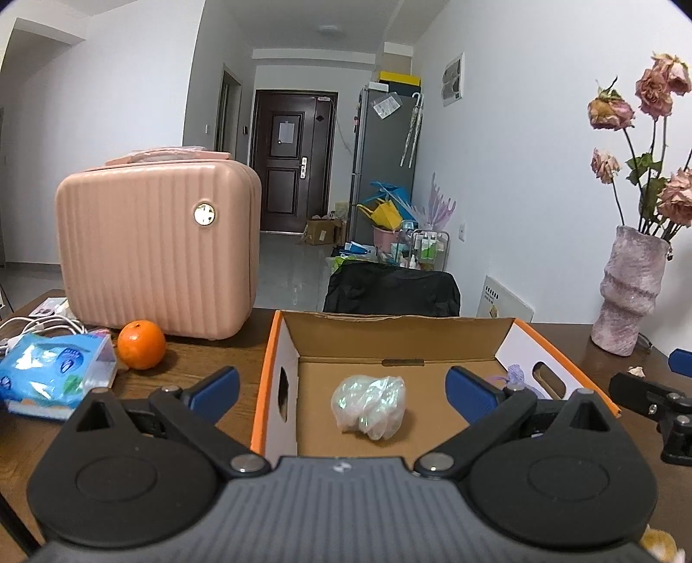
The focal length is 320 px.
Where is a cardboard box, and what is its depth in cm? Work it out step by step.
Location: (318, 229)
Edge pixels: (305, 232), (334, 232)
Apparent size = 334 - 305 = 29 px
Real size ≈ 37.9 cm
Depth = focal length * real size / apparent size = 320 * 37.9 / 29 = 418.2 cm
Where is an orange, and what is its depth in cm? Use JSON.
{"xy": [140, 341], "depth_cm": 32.0}
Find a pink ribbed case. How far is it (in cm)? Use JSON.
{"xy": [135, 253], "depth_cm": 34.9}
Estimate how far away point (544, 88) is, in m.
0.924
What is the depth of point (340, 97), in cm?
401.0
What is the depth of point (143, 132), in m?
2.076
